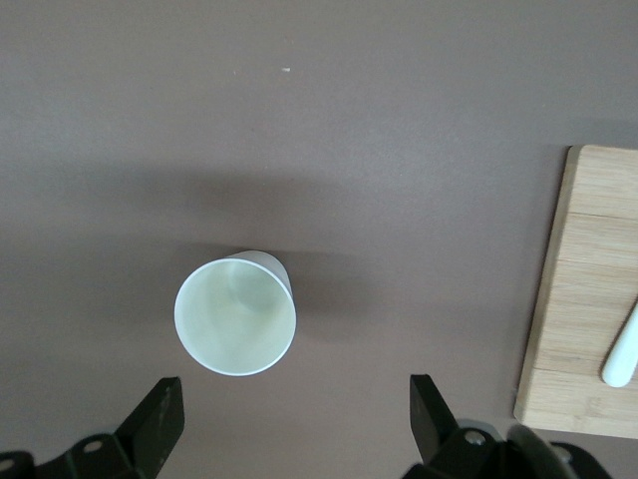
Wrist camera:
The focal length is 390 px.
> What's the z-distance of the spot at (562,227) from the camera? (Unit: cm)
30.0 centimetres, roughly.
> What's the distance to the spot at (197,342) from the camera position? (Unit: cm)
It's roughly 25.1 centimetres from the lens.
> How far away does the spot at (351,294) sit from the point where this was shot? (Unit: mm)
Approximately 322 millimetres.
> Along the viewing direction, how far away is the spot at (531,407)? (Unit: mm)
324 millimetres or so.
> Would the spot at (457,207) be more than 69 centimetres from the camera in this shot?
No.
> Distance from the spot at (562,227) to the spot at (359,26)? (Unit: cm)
They're about 22.1 centimetres apart.
